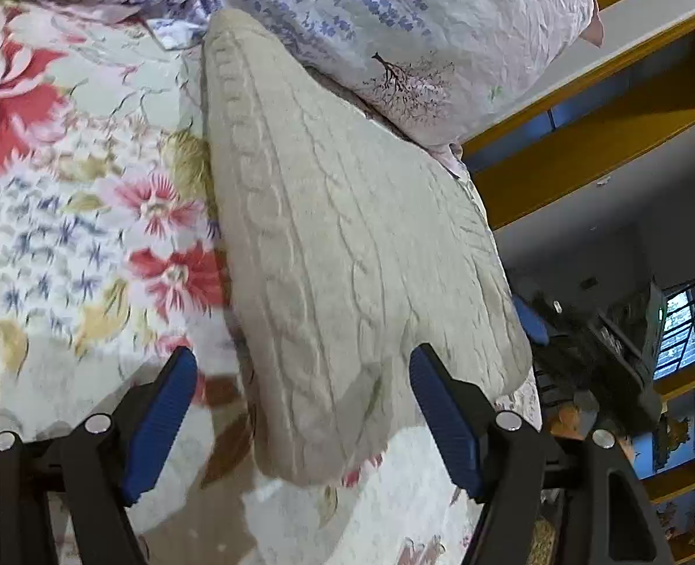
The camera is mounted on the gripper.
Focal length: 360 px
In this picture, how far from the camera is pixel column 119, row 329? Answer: 10.6 centimeters.
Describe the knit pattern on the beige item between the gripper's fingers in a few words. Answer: Raised, braided cable knit
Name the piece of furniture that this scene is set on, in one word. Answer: Bed
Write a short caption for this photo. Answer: Gripper over a beige knitted cushion
